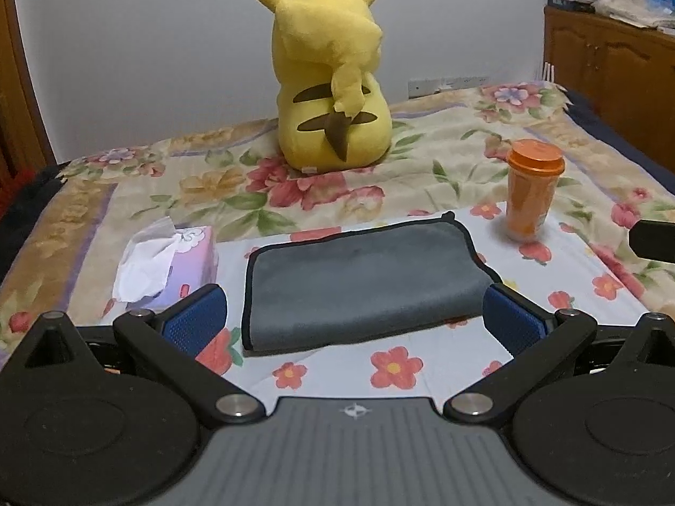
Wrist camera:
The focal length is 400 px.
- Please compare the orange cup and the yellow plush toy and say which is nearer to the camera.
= orange cup
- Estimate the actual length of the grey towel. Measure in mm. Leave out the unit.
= 298
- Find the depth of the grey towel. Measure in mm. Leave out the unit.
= 474
